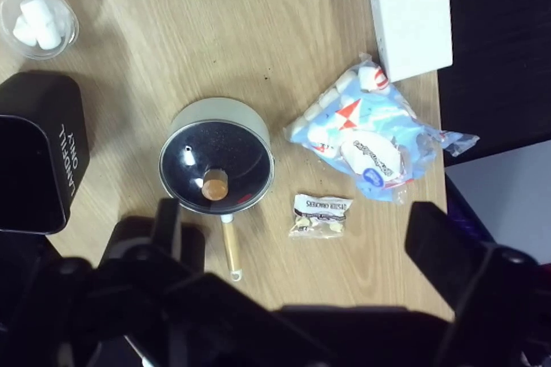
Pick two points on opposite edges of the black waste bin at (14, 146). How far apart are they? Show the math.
Actual size ≈ 21.0 cm
Edge pixels: (5, 81), (26, 232)
Size in the image = √((26 − 5)² + (232 − 81)²) = 152 px
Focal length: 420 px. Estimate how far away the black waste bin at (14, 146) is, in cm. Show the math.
Depth = focal length × actual size ÷ size in the image = 420 × 21.0 ÷ 152 = 58.0 cm
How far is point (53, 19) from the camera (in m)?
0.525
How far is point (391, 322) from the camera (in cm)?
9.2
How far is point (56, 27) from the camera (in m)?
0.531
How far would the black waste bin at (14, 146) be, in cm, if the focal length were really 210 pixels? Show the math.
Depth = focal length × actual size ÷ size in the image = 210 × 21.0 ÷ 152 = 29.0 cm
